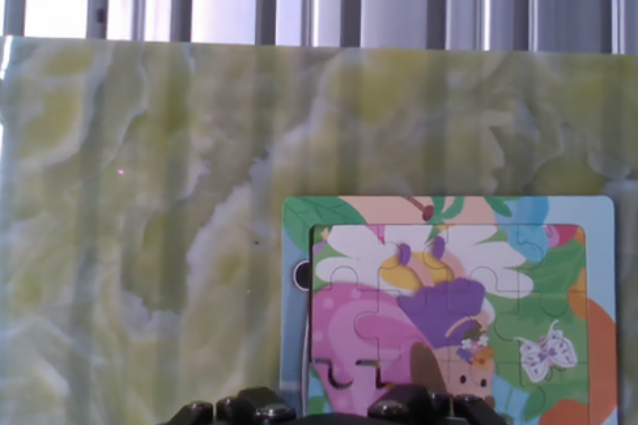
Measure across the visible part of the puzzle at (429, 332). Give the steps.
Physical size ~ 14.5 cm
Endpoints: (284, 332), (615, 334)
Size in the image = sqrt((615 - 284)**2 + (334 - 332)**2) = 331 px
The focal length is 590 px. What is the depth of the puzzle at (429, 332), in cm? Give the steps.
Depth = focal length * physical size / size in the image = 590 * 14.5 / 331 = 25.8 cm
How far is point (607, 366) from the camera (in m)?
0.258
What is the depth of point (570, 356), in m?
0.257
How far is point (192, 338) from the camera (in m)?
0.267
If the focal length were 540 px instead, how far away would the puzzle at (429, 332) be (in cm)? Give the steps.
Depth = focal length * physical size / size in the image = 540 * 14.5 / 331 = 23.7 cm
